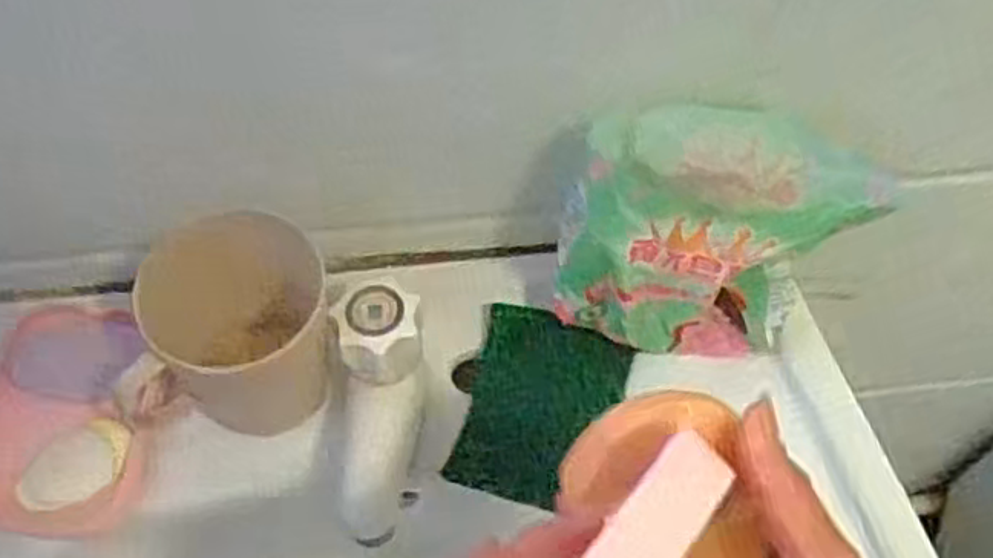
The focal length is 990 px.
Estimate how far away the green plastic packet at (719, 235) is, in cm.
53.3
